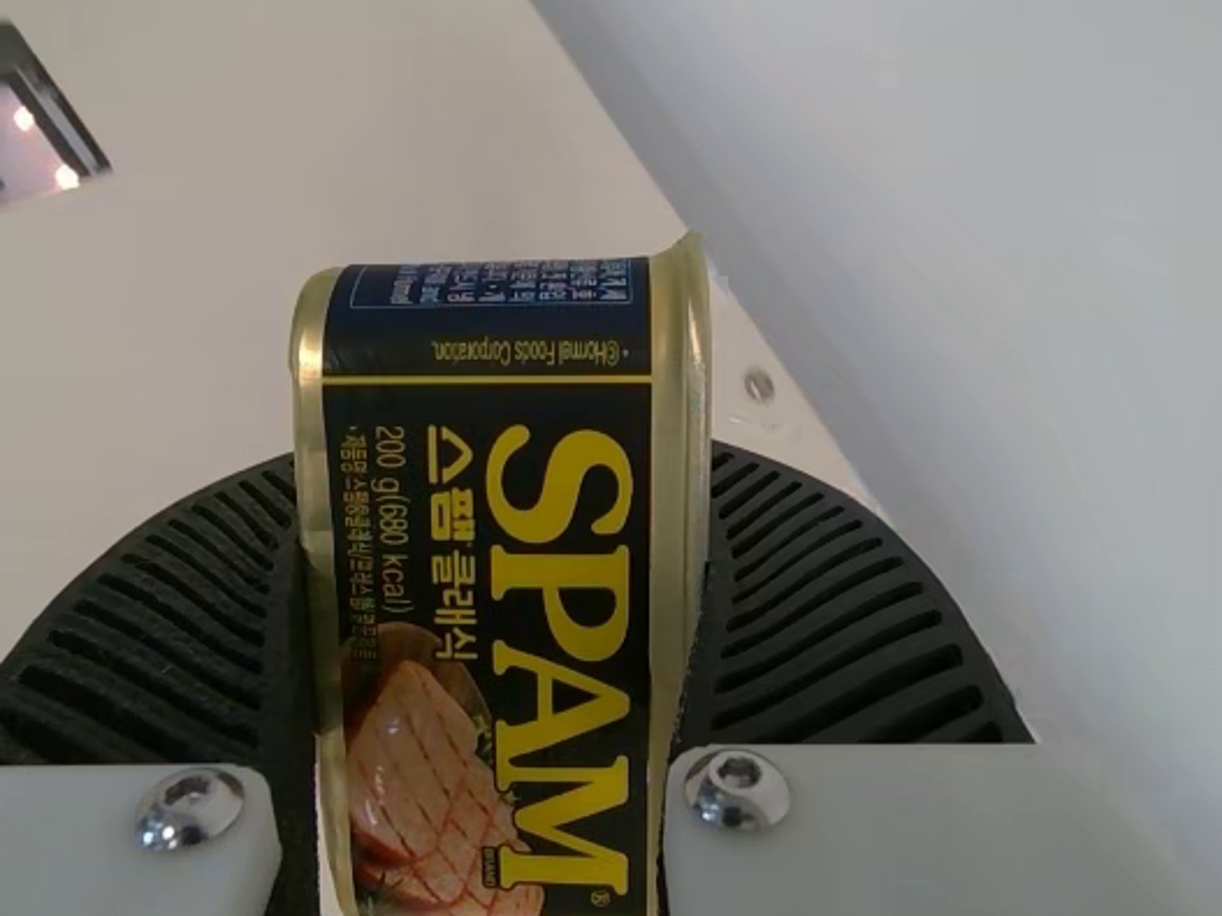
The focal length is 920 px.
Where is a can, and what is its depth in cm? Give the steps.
Location: (504, 413)
Opposite edges: (309, 582), (701, 582)
Apparent size = 701 − 309 = 392 px
Physical size ≈ 4.2 cm
Depth = focal length × physical size / apparent size = 920 × 4.2 / 392 = 9.9 cm
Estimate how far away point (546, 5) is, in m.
0.448
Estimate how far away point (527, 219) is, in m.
0.373
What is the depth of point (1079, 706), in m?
0.436
